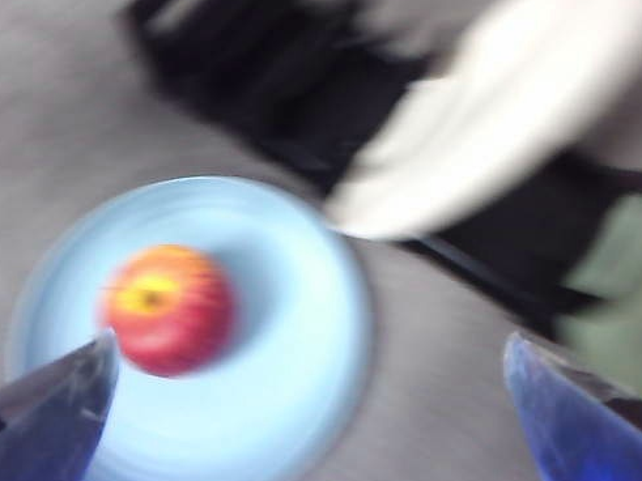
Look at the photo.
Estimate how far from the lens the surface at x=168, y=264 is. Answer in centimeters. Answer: 30.5 cm.
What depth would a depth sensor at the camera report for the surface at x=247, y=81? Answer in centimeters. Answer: 40.3 cm.
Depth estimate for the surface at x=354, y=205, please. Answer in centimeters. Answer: 29.2 cm.
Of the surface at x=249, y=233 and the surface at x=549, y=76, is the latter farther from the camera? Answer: Nope.
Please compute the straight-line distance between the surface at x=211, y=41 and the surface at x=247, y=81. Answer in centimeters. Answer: 4.8 cm.
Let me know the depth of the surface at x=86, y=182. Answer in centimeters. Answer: 40.1 cm.
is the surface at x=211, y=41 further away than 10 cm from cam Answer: Yep.
